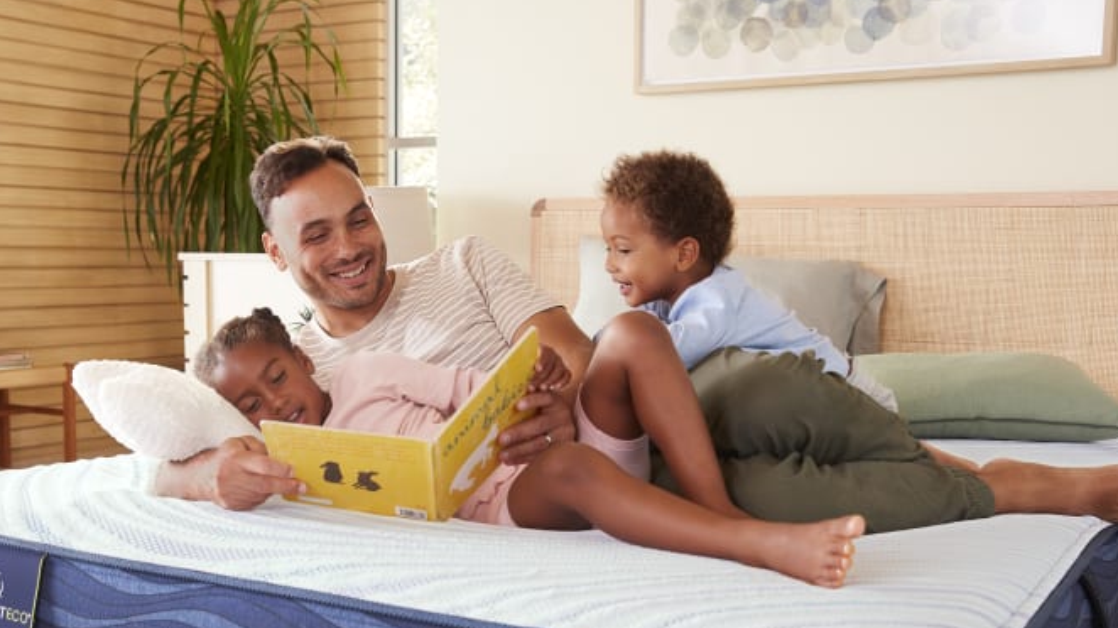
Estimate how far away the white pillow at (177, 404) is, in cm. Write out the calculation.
Edge pixels: (74, 391), (259, 434)
Physical size ≈ 25.5 cm
Size in the image = √((259 - 74)² + (434 - 391)²) = 190 px
Focal length ≈ 1310 px
Depth = focal length × physical size / size in the image = 1310 × 25.5 / 190 = 175.8 cm
